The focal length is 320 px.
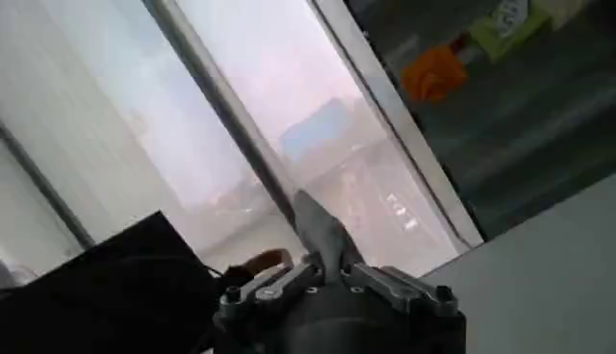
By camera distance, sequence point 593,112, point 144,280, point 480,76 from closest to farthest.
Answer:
point 144,280, point 593,112, point 480,76

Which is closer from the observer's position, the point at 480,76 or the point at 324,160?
the point at 480,76

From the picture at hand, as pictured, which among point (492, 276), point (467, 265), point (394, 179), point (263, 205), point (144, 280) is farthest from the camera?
point (263, 205)

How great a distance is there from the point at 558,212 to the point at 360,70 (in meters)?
1.10

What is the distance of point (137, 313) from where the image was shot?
0.67 m

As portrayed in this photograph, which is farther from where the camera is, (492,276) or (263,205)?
(263,205)

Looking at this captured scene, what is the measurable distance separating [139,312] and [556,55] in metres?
1.75

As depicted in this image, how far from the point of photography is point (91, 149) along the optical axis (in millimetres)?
1904

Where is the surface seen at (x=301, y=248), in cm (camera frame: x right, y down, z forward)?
(-4.3, 39.8, 186.9)

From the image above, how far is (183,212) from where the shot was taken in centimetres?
191.8

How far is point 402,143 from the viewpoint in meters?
1.50

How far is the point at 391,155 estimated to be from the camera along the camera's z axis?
1.64 meters

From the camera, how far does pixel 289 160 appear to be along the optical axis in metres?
1.76

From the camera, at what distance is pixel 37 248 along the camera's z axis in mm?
1920

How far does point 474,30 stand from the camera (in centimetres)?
101.4

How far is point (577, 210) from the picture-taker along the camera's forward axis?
52.5 centimetres

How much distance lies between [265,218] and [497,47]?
1.38 metres

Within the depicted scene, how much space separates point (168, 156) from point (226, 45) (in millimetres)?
716

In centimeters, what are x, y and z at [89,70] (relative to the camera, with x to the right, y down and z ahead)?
(-125.7, -63.3, 180.6)

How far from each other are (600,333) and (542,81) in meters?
1.36

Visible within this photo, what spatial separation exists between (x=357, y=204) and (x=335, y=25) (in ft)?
2.94

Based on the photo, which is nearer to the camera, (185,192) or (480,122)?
(480,122)

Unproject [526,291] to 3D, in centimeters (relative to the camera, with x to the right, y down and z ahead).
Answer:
(30.3, 15.5, 43.9)
